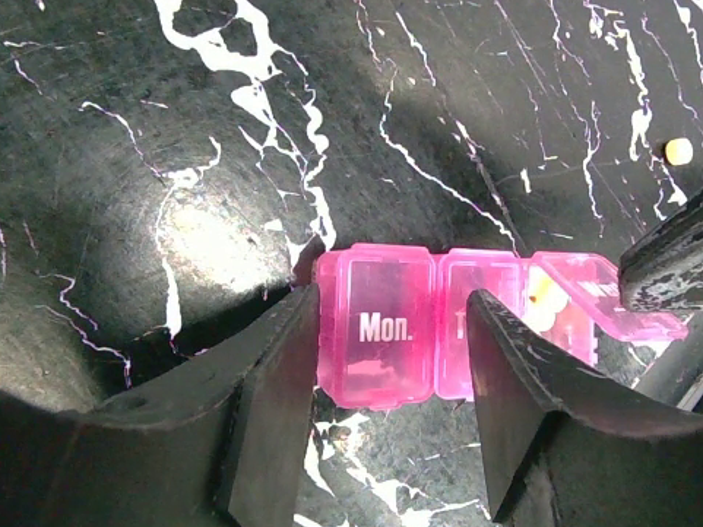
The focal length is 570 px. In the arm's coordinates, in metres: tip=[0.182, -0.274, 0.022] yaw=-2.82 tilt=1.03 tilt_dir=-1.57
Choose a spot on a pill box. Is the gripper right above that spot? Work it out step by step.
Pill box: pixel (404, 362)
Spot straight below the gripper: (390, 304)
Error right in the picture: about 0.001 m
Error up in the picture: about -0.014 m
Picture right, in the arm's axes = (cos(yaw), sin(yaw)) = (cos(-2.82), sin(-2.82)) = (-0.949, -0.316)
Picture up, in the arm's axes = (-sin(yaw), cos(yaw)) = (0.316, -0.949)
Move = error right * picture right + error up * picture up = 0.001 * (-0.949, -0.316) + (-0.014) * (0.316, -0.949) = (-0.005, 0.013) m
Goal = tip + move = (0.182, -0.274) + (-0.005, 0.013) = (0.177, -0.261) m
Length of the move = sqrt((-0.005)^2 + 0.013^2) = 0.014 m
Lined up (within 0.02 m)? 0.014 < 0.02, so yes
